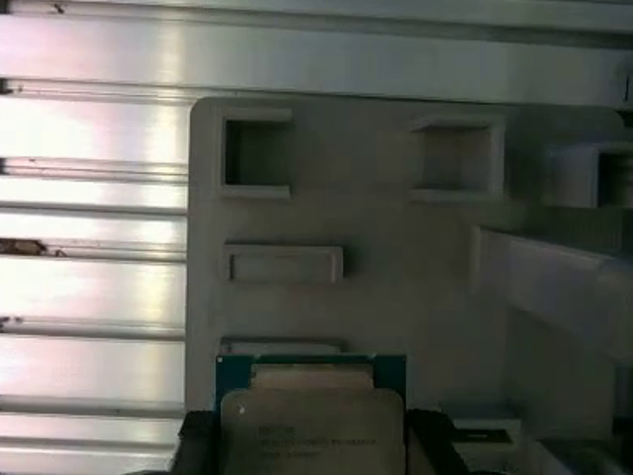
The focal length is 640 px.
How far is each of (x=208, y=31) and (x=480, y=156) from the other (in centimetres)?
14.3

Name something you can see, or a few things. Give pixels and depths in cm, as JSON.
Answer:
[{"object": "cpu", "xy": [310, 474], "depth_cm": 15.2}]

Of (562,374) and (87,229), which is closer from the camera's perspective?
(87,229)

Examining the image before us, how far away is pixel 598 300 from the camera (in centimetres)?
19.8

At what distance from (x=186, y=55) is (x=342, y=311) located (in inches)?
5.81

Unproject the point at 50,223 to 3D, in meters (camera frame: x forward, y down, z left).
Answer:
(0.309, -0.007, 0.132)

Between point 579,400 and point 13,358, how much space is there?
0.935 ft

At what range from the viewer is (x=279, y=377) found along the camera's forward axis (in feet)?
0.502

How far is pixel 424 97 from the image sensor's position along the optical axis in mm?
318

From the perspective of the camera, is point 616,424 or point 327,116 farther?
point 616,424

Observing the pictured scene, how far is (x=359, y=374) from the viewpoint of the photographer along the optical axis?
0.158 m

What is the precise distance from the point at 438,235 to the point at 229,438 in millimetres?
195

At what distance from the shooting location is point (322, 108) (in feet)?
1.012

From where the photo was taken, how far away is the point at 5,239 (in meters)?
0.309

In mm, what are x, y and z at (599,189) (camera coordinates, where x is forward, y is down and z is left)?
(315, -24, -136)

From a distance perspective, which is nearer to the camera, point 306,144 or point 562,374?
point 306,144

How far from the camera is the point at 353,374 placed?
0.517 ft

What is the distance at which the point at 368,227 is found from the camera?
12.44 inches
